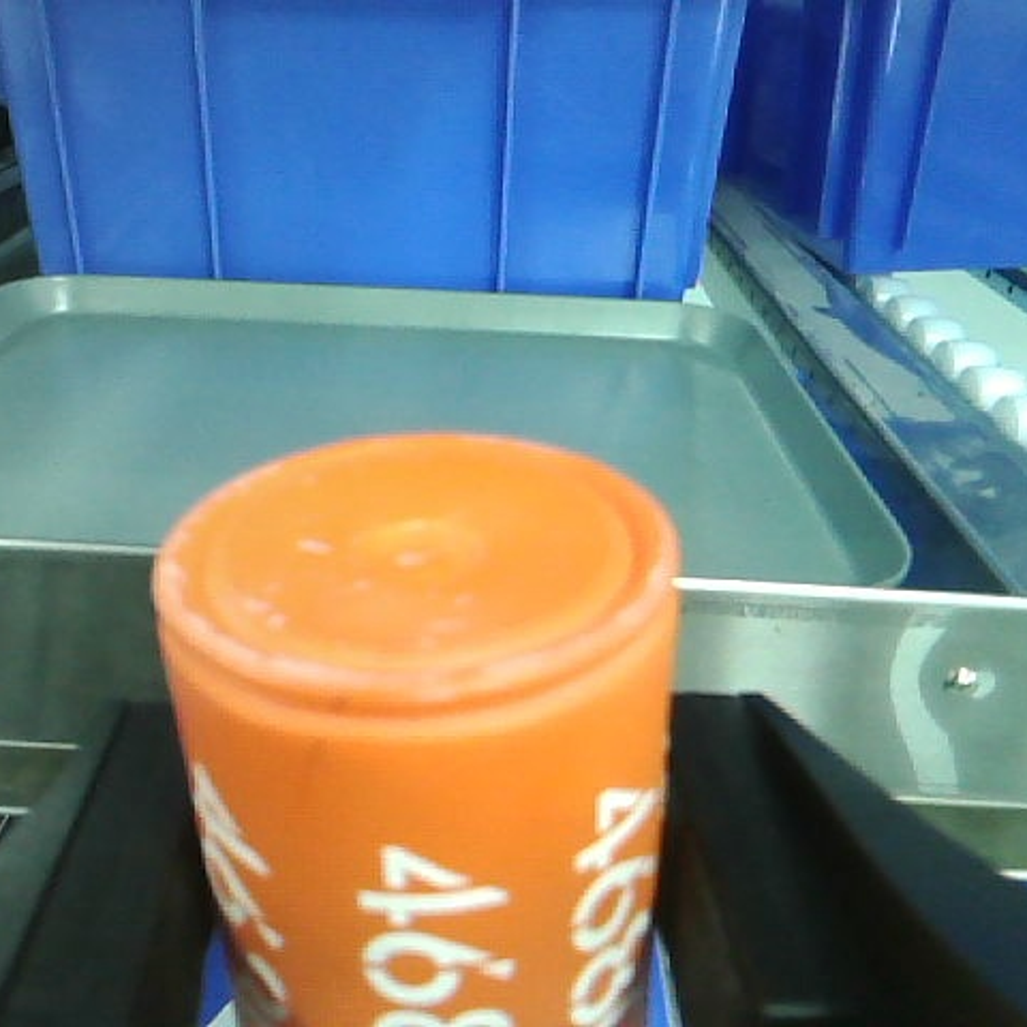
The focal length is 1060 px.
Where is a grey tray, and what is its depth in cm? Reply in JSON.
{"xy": [317, 418], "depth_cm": 41.6}
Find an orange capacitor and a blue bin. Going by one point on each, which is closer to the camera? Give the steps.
Orange capacitor: pixel (420, 666), depth ≈ 7.5 cm
Blue bin: pixel (358, 140), depth ≈ 48.9 cm
Depths: 7.5 < 48.9
Closer to the camera: orange capacitor
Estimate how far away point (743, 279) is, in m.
0.566
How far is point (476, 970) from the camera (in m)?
0.083
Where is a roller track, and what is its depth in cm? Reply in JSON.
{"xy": [1002, 396], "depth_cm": 48.0}
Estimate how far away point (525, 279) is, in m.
0.516
